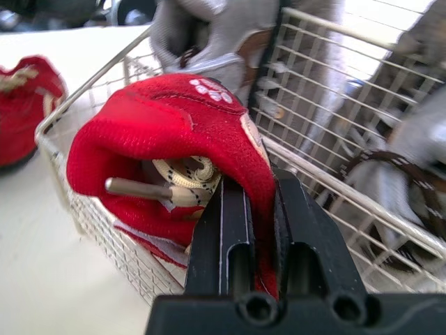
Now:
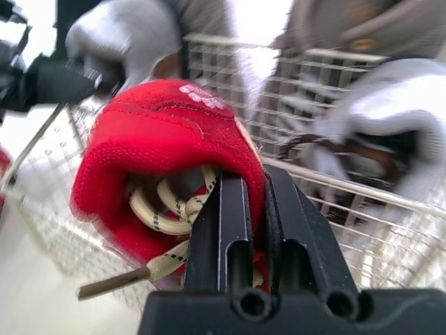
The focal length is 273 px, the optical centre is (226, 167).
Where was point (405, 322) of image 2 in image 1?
on the gripper
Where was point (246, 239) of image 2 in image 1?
on the gripper
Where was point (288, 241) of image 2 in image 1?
on the gripper
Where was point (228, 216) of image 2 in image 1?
on the gripper
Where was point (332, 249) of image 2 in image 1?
on the gripper
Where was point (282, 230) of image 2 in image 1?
on the gripper
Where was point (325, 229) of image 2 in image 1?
on the gripper
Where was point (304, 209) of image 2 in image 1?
on the gripper
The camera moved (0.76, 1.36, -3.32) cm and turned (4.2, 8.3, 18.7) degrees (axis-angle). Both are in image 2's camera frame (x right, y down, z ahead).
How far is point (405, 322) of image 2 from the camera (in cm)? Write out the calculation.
Same point in image 1: it moves with the camera, so can't triangulate
Estimated depth ≈ 4.6 cm
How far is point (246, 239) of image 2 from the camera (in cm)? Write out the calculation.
Same point in image 1: it moves with the camera, so can't triangulate
Estimated depth ≈ 6.0 cm
